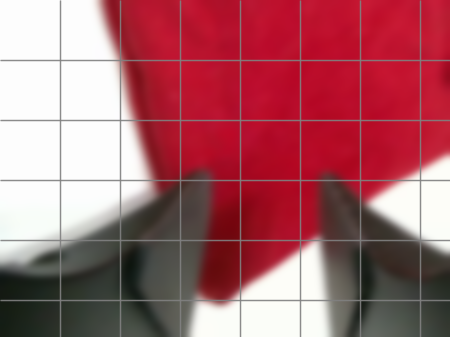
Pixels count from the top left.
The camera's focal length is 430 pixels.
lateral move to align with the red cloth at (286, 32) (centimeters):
right: 0.9
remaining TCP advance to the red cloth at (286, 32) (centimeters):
8.8
